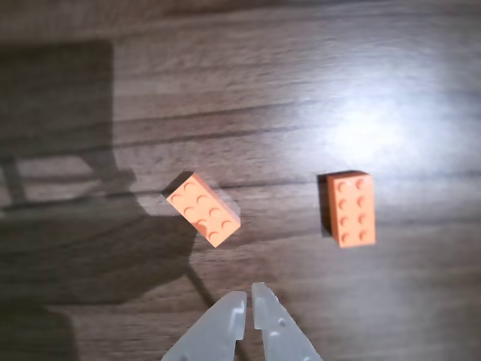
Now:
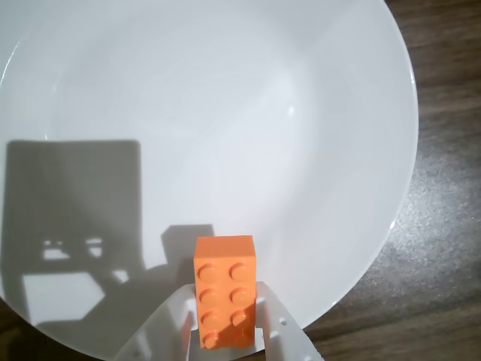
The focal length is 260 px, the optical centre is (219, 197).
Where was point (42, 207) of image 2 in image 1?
out of view
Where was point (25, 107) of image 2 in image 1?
out of view
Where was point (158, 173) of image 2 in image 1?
out of view
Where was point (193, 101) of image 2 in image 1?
out of view
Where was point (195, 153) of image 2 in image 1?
out of view
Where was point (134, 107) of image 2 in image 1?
out of view
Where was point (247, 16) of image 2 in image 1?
out of view
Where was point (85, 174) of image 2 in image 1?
out of view
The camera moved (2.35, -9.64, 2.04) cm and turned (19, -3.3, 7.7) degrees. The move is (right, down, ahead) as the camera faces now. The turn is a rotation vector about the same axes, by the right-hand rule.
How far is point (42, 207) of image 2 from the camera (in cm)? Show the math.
In image 1: out of view, so can't triangulate
Depth by eye ≈ 11.7 cm
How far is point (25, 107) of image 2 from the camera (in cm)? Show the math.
In image 1: out of view, so can't triangulate
Depth by eye ≈ 12.3 cm
